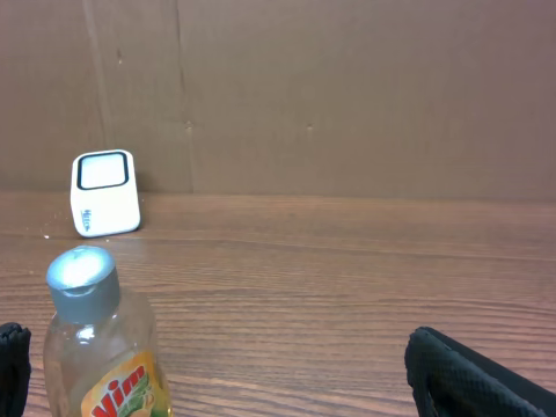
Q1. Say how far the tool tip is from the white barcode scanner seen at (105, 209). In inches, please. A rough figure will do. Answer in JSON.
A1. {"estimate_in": 18}

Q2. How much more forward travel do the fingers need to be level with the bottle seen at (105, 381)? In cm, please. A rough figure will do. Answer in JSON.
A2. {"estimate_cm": 6}

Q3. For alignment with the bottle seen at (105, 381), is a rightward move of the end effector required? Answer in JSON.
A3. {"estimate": false}

